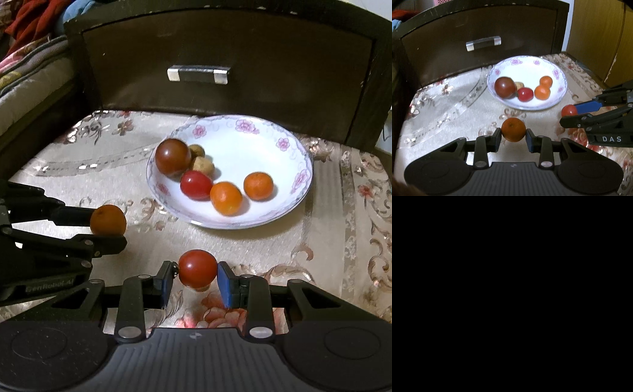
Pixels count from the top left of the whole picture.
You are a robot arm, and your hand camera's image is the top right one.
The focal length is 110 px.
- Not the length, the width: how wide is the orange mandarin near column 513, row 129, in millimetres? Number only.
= 34
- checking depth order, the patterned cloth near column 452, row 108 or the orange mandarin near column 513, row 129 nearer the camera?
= orange mandarin
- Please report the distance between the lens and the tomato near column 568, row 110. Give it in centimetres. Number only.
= 16.0
